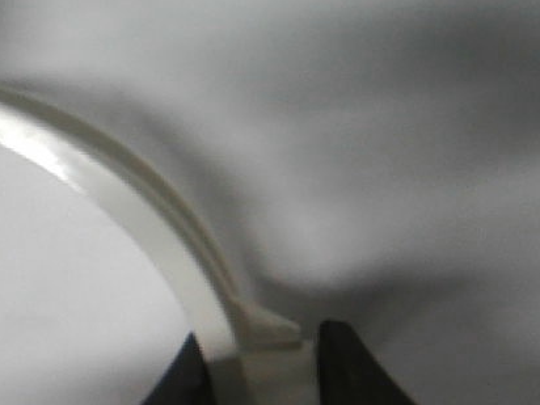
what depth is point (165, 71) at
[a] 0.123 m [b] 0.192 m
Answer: a
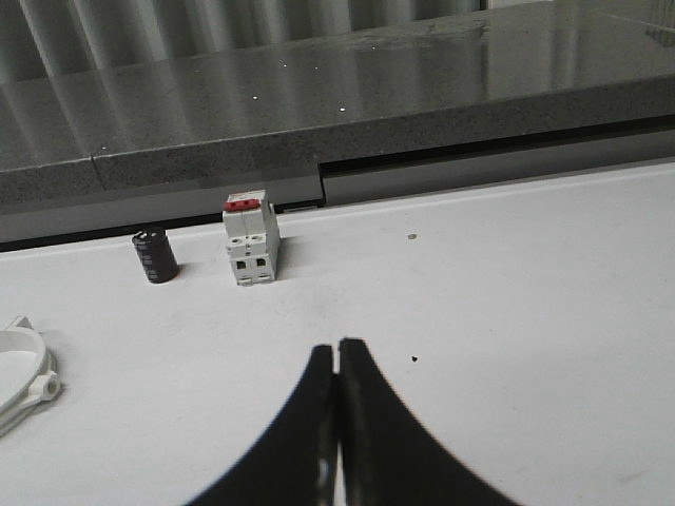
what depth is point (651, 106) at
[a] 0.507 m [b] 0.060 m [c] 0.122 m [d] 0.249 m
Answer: a
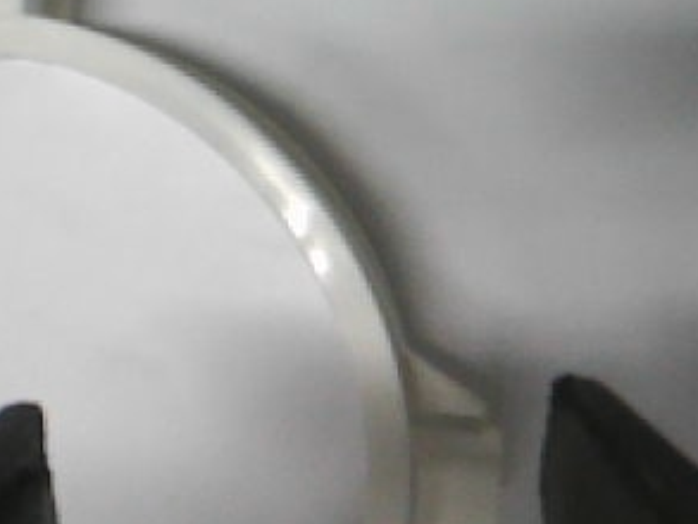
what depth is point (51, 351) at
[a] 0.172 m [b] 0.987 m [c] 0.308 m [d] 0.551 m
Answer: a
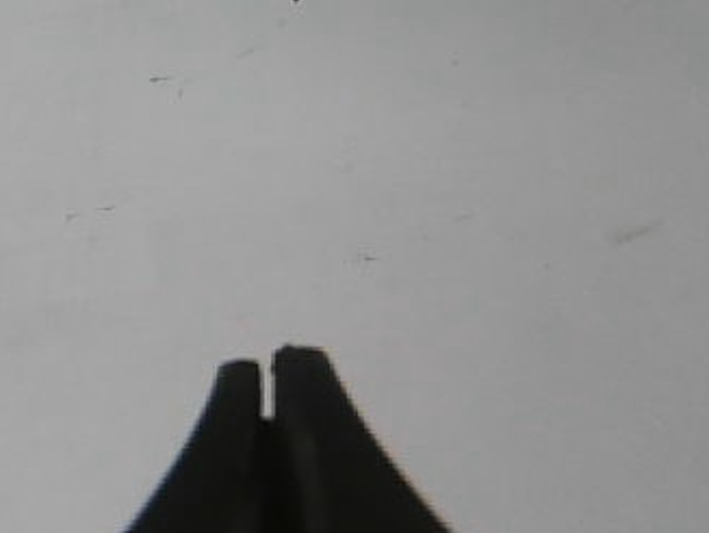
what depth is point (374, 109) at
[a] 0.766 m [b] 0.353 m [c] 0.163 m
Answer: b
